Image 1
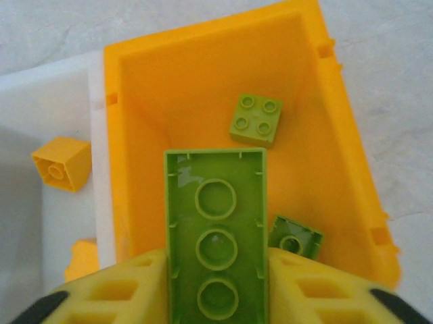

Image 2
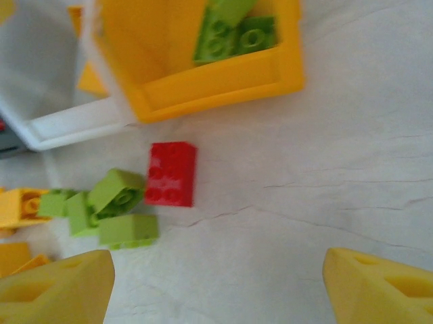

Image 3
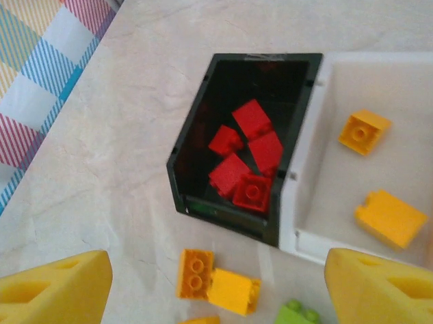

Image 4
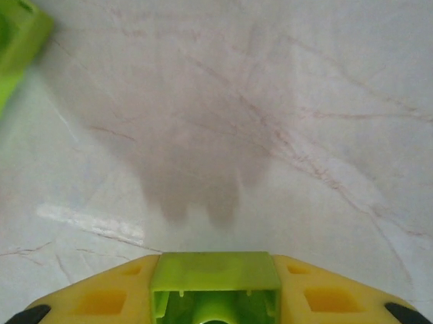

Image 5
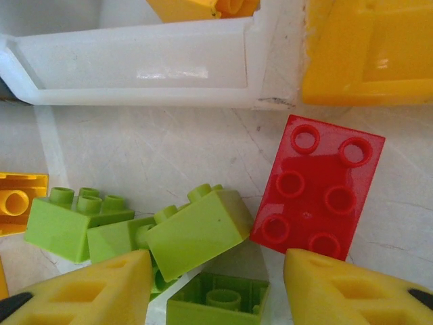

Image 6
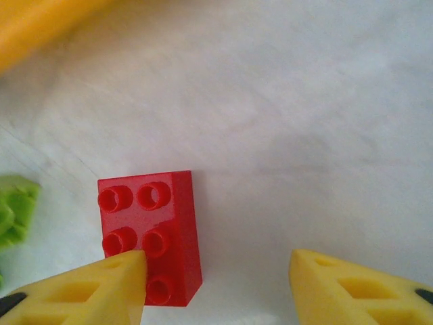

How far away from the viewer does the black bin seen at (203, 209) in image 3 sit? The camera is 28.4 centimetres from the black bin seen at (203, 209) in image 3.
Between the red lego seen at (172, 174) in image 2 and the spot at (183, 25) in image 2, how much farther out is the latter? Estimated 4.5 centimetres.
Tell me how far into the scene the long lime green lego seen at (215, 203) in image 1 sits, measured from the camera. Maybe 8.6 centimetres.
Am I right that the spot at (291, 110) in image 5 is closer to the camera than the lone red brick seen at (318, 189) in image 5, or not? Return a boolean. false
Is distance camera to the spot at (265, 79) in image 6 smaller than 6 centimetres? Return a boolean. false
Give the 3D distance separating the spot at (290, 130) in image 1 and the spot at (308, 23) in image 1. 7.9 centimetres
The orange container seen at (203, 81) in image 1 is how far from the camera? It's 17.8 centimetres away.
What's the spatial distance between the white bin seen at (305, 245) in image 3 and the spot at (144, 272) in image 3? Straight line: 20.3 centimetres.
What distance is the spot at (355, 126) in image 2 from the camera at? Depth: 16.9 centimetres.
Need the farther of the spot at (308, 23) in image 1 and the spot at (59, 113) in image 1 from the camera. The spot at (59, 113) in image 1 is farther.
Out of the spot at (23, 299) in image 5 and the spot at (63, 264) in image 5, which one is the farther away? The spot at (63, 264) in image 5 lies farther out.
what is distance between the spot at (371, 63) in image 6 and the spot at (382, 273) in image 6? It comes to 6.9 centimetres.
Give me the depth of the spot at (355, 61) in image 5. It's about 6.8 centimetres away.
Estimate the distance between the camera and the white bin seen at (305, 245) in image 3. 22.7 centimetres.
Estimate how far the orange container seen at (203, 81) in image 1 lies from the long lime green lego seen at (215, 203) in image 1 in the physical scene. Just about 11.4 centimetres.
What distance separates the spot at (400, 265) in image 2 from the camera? 7.4 centimetres, roughly.
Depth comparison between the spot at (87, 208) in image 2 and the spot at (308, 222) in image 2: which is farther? The spot at (87, 208) in image 2 lies farther out.
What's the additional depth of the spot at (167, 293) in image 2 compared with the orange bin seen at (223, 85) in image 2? By about 2.9 centimetres.
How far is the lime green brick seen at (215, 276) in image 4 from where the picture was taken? Estimated at 7.6 centimetres.
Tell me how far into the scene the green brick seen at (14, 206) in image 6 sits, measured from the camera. The green brick seen at (14, 206) in image 6 sits about 12.3 centimetres away.
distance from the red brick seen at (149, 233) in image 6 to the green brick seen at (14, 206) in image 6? It's about 7.9 centimetres.
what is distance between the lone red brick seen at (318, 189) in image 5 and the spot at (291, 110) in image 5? They're about 4.0 centimetres apart.
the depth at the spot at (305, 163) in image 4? Somewhere near 10.3 centimetres.
